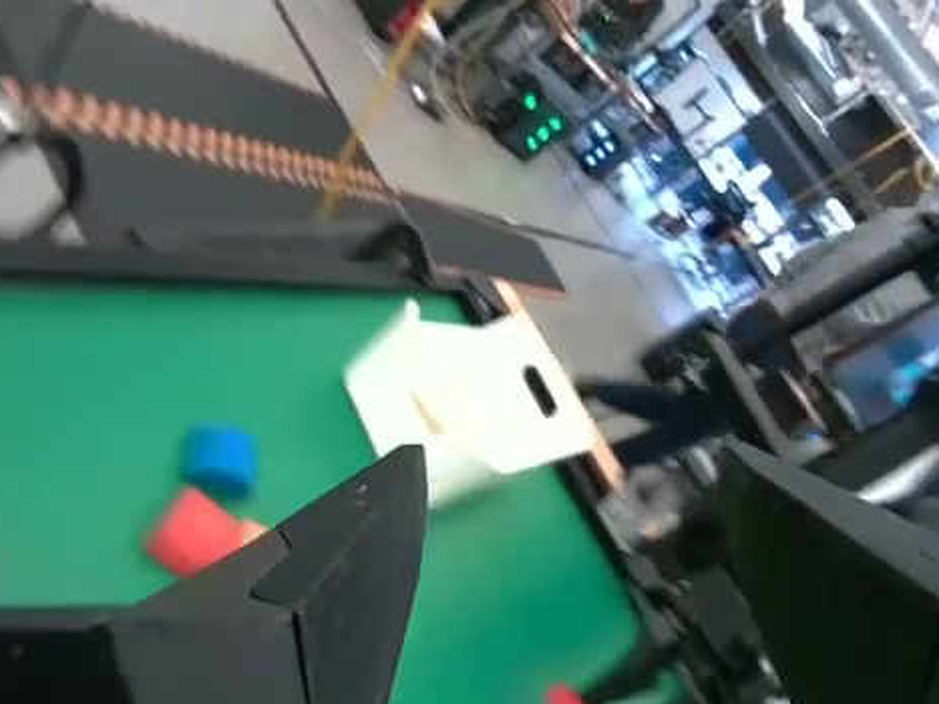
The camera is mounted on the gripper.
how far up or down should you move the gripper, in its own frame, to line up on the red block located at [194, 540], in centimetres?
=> 12.6 cm down.
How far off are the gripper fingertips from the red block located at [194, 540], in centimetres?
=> Approx. 26.0 cm.
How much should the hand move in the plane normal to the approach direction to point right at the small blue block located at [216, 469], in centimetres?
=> 16.3 cm left / 11.1 cm down.
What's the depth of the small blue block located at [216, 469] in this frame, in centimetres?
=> Approx. 34.0 cm.
